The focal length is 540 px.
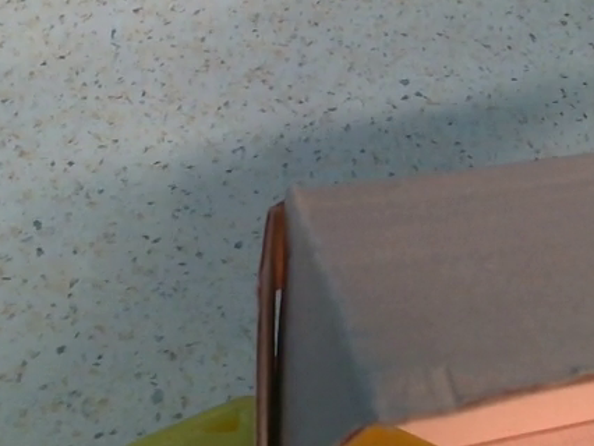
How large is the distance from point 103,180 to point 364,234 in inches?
6.99

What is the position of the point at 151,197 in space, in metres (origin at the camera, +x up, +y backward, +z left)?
(0.010, -0.217, 0.059)

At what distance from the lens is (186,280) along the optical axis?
20.3 cm

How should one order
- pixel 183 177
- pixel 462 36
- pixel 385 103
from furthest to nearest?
pixel 462 36, pixel 385 103, pixel 183 177

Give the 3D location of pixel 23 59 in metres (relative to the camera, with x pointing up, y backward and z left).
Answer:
(0.076, -0.246, 0.127)

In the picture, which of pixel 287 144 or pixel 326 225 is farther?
pixel 287 144

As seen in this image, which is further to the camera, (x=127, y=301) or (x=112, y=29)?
(x=112, y=29)

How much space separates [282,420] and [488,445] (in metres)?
0.105

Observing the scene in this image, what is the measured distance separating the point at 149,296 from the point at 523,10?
22.8 cm

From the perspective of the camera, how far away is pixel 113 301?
197 mm

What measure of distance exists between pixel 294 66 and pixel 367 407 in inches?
8.69

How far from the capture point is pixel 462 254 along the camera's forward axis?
64 millimetres

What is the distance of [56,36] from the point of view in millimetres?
253

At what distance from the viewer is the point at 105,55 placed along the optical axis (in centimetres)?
24.9

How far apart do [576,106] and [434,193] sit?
21.4cm

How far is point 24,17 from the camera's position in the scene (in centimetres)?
25.8

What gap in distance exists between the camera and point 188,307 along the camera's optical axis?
0.198 meters

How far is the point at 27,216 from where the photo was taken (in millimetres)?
210

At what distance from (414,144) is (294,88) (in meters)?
0.059

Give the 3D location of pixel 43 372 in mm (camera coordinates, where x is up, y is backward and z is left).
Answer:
(-52, -184, 88)

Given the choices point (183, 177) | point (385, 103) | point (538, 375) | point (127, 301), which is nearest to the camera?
point (538, 375)

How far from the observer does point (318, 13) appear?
10.55 inches
